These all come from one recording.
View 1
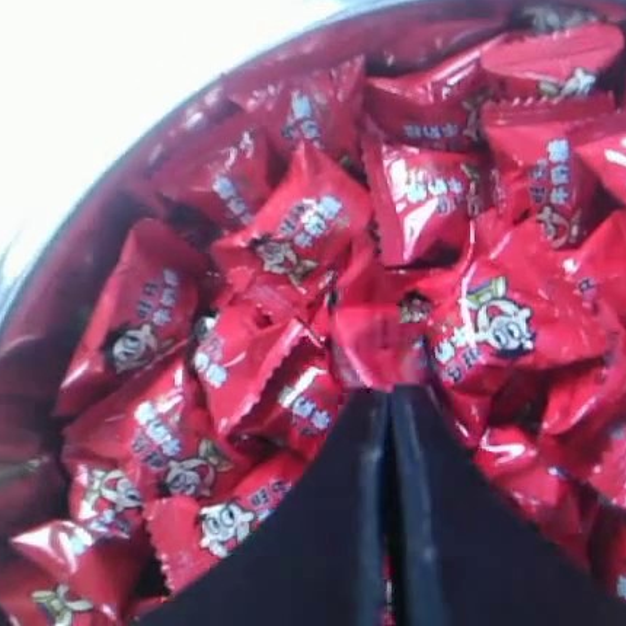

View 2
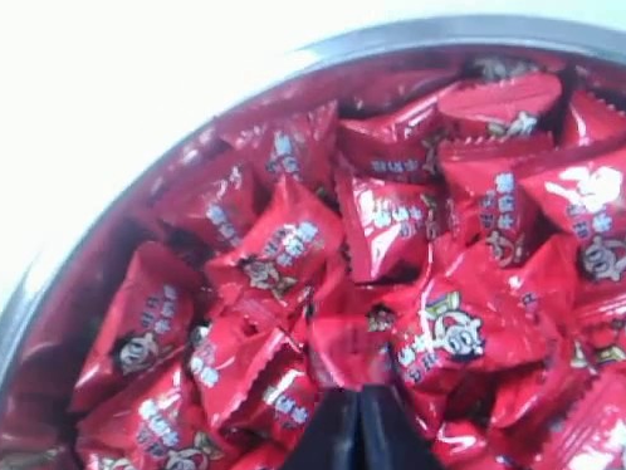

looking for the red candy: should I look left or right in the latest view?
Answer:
right
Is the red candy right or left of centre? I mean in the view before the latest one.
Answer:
right
